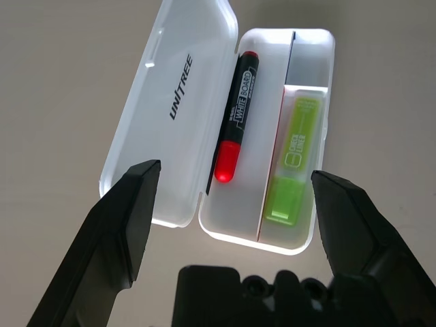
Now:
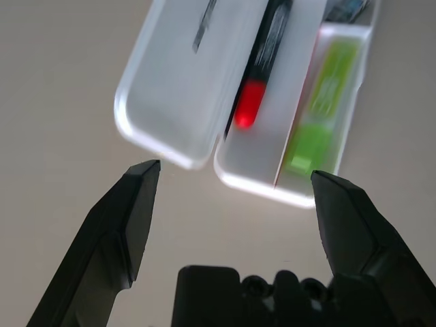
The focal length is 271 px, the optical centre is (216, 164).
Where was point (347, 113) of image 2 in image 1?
[317, 162]
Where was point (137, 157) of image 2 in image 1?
hidden
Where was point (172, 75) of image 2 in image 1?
[152, 146]
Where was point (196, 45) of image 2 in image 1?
[174, 112]
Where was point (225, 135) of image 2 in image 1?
[207, 191]
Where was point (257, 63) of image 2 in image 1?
[231, 121]
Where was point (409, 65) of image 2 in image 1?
[365, 115]
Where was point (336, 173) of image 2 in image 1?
[313, 220]
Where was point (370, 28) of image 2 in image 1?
[328, 85]
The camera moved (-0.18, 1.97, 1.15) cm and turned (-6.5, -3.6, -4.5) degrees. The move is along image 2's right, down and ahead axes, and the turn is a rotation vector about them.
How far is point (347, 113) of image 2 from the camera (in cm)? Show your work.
Match in image 1: (317, 162)
Lens distortion: small
With the camera's turn undone = (317, 162) rotated by (6.5, 3.6, 4.5) degrees = (339, 140)
Shift in y = 140 − 113 = 27 px
Pixels from centre = 140 − 164 = -24 px
Depth = (focal length × move down − pixels from centre × move ahead) / shift = (271 × 1.97 − (-24) × 1.15) / 27 = (533.87 − (-27.6)) / 27 = 561.47 / 27 = 20.8 cm
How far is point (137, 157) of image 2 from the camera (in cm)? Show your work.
Match in image 1: hidden, so can't triangulate
Estimated depth ≈ 24.0 cm
